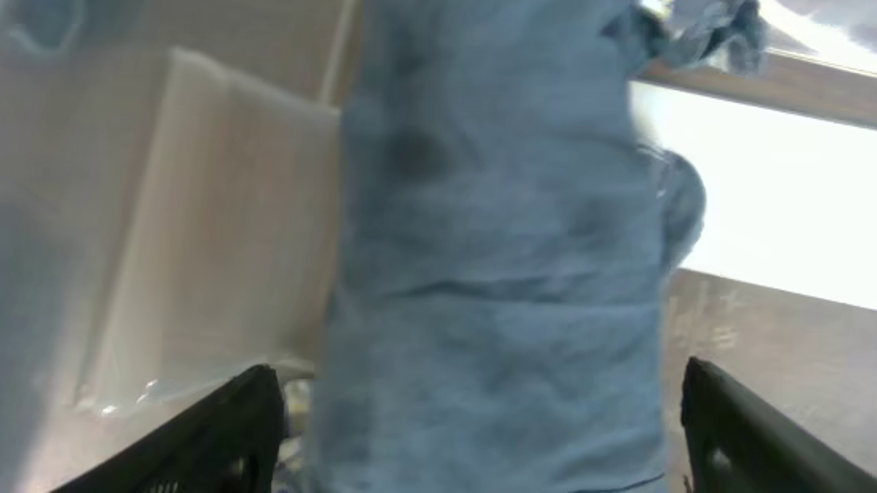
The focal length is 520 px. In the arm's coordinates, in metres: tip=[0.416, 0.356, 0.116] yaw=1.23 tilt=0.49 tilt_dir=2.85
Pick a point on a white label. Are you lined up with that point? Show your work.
White label: pixel (784, 208)
Spot straight below the gripper: (468, 326)
Offset right in the picture ≈ 0.135 m
Offset up in the picture ≈ 0.042 m
Picture right, in the arm's axes = (cos(yaw), sin(yaw)) = (cos(1.23), sin(1.23)) = (0.334, 0.942)
Picture up, in the arm's axes = (-sin(yaw), cos(yaw)) = (-0.942, 0.334)
Move = offset right × picture right + offset up × picture up = 0.135 × (0.334, 0.942) + 0.042 × (-0.942, 0.334) = (0.006, 0.141) m
New position = tip + move = (0.416, 0.356) + (0.006, 0.141) = (0.422, 0.497) m
Length of the move = √(0.006² + 0.141²) = 0.141 m
Lined up (within 0.02 m)? 0.141 ≥ 0.02, so no
